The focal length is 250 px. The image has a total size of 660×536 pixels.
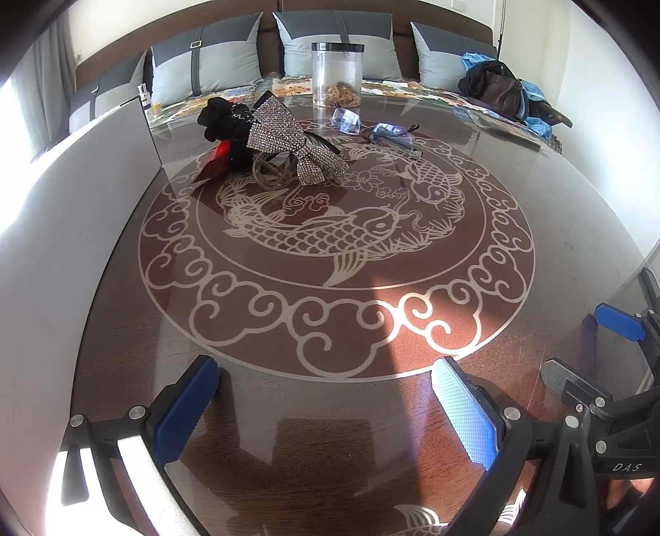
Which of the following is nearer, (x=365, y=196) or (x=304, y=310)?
(x=304, y=310)

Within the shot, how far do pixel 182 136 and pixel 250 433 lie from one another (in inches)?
15.80

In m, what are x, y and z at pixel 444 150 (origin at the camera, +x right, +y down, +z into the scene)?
(0.147, -0.164, 0.251)

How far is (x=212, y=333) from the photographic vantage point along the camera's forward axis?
12.2 centimetres

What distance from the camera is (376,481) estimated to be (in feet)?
0.270

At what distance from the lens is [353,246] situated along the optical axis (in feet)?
0.512

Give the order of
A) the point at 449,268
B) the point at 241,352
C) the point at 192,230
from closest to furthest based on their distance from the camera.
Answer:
1. the point at 241,352
2. the point at 449,268
3. the point at 192,230

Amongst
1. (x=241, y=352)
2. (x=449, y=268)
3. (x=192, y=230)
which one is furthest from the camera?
(x=192, y=230)

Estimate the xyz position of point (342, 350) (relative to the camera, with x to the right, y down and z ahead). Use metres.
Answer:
(0.009, 0.031, 0.118)

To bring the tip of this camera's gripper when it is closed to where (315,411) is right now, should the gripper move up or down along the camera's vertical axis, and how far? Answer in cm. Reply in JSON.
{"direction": "down", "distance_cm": 2.0}

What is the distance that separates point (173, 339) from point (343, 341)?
0.092m

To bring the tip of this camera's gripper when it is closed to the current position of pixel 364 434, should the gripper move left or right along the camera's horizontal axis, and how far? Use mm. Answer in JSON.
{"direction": "right", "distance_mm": 18}

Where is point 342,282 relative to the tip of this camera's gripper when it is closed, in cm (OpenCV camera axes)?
(1.1, -3.7, 1.0)

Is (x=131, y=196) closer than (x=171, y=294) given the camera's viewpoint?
No

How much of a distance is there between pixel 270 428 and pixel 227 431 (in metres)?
0.020

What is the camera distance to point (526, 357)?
0.110 meters

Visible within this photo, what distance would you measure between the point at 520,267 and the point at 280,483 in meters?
0.202

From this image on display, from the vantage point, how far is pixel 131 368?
107mm

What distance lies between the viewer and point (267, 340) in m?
0.121

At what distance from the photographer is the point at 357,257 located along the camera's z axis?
0.494ft

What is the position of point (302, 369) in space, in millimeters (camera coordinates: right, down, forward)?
(-10, 38, 113)

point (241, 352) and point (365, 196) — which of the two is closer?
point (241, 352)

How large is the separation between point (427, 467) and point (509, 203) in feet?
0.795

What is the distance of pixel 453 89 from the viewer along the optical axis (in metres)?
0.857

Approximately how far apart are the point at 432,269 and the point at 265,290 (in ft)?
0.327

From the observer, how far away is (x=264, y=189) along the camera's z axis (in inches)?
7.62

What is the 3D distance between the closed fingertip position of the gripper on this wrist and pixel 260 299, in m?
0.044
